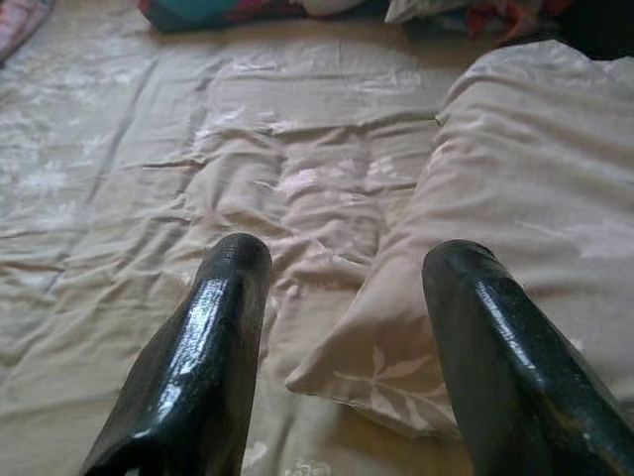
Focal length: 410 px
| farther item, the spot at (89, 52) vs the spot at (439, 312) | spot at (89, 52) |
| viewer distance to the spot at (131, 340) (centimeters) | 44.5 |
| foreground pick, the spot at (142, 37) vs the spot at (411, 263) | spot at (411, 263) |
